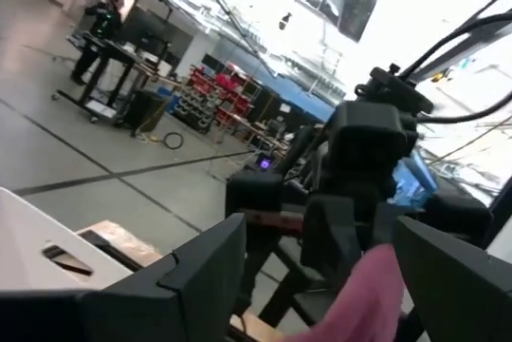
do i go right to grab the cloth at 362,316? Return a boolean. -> true
